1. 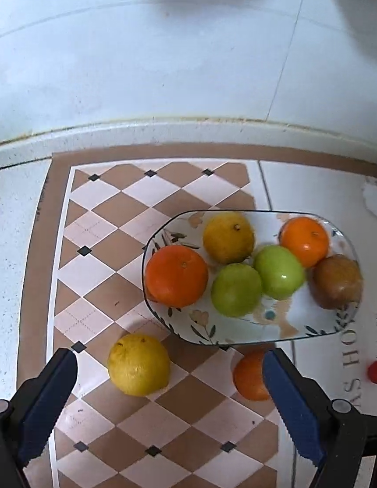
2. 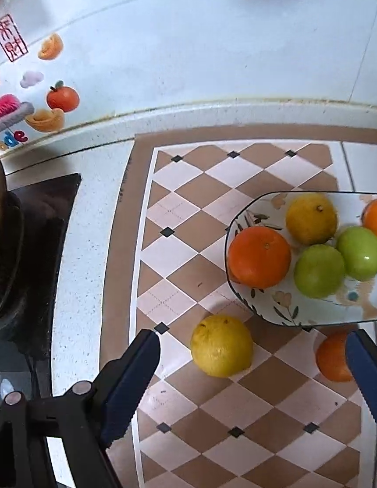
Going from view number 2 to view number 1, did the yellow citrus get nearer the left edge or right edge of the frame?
left edge
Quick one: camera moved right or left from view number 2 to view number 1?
right
